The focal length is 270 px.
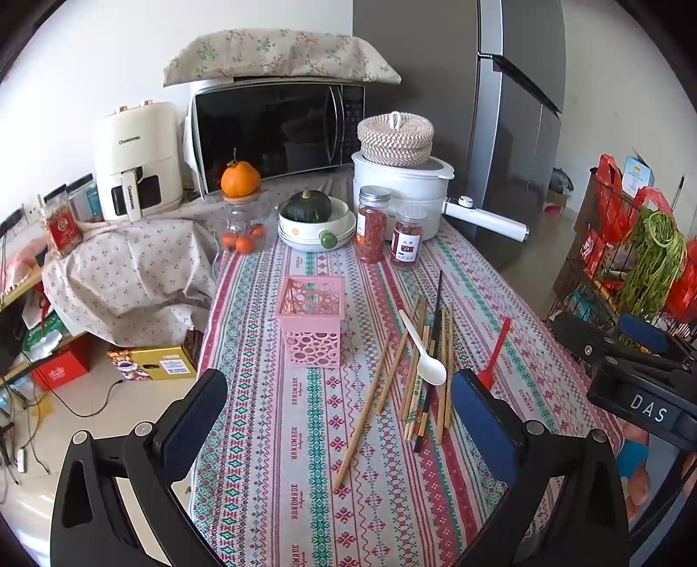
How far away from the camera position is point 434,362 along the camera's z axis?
1.111ft

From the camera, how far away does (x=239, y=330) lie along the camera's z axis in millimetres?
395

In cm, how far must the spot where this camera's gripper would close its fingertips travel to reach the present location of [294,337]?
19.0

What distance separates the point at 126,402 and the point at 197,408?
2.639 ft

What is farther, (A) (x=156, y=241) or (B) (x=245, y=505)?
(A) (x=156, y=241)

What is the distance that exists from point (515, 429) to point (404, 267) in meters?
0.48

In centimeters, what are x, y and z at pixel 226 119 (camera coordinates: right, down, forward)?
(-25.1, -38.2, 45.6)

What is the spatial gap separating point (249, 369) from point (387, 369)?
18.9cm

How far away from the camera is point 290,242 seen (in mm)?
542

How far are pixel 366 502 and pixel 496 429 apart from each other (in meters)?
0.22

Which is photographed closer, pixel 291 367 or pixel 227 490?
pixel 227 490

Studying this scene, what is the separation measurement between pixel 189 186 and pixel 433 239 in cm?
66.6

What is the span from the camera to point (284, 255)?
0.56 meters

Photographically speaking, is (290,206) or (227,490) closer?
(227,490)

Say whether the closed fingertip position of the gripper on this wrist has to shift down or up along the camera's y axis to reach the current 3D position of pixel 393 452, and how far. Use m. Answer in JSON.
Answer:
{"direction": "down", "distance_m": 0.142}

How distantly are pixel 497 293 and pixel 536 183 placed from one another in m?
0.85

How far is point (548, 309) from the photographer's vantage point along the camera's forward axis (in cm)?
93.8

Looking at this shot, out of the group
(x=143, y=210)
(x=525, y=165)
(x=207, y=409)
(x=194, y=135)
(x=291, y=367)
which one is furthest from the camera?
(x=525, y=165)

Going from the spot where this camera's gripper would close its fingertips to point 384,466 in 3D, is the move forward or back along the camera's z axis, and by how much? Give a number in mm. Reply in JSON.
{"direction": "forward", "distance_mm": 114}

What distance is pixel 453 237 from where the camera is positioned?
0.64 meters

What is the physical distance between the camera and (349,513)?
7.98 inches

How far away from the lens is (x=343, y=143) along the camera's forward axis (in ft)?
2.15

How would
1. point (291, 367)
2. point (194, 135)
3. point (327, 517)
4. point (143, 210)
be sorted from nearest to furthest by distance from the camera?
point (327, 517) < point (291, 367) < point (194, 135) < point (143, 210)

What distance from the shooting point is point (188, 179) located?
0.60 metres

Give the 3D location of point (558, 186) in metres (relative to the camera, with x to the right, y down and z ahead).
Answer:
(2.165, -1.071, 1.829)

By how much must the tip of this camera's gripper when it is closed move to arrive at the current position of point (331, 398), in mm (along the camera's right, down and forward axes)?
(-11, 94, 184)

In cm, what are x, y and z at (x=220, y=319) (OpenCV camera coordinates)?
(-19.8, 4.1, 40.9)
